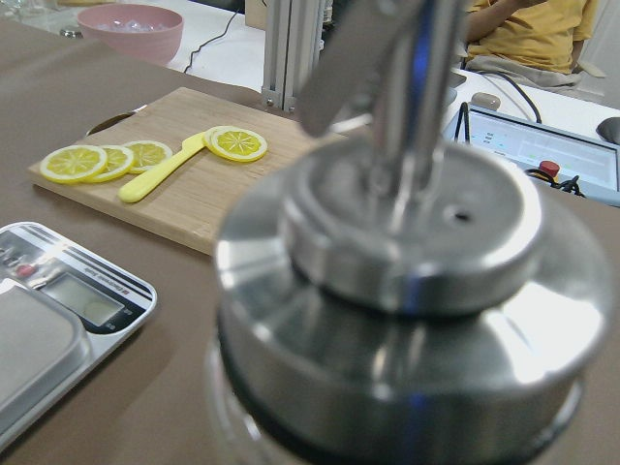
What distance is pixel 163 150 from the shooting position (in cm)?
44.8

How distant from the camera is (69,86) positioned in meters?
0.58

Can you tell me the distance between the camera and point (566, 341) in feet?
0.47

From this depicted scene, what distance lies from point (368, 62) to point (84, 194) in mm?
339

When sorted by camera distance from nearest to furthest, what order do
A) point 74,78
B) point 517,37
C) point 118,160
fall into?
1. point 118,160
2. point 74,78
3. point 517,37

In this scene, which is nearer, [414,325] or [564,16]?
[414,325]

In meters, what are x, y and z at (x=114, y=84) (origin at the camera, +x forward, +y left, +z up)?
(0.602, 0.264, 0.197)

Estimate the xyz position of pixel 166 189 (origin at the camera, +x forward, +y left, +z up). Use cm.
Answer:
(40.4, 13.1, 3.8)

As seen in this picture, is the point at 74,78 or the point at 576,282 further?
the point at 74,78

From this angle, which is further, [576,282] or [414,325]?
[576,282]

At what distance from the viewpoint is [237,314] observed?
0.472 feet

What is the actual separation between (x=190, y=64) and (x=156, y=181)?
0.66 m

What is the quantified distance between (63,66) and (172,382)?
0.55 metres

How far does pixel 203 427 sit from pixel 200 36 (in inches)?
42.98

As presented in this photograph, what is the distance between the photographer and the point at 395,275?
136mm

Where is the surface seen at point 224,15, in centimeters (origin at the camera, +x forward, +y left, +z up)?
(130.1, 25.3, 62.6)

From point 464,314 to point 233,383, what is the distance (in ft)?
0.27

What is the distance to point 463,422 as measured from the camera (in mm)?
135

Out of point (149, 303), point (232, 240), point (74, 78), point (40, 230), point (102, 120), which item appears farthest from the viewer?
point (74, 78)

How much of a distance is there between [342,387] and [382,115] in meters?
0.08

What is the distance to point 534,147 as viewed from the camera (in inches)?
29.74

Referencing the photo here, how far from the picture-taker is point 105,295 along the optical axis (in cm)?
29.8

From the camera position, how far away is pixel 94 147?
42.7 centimetres
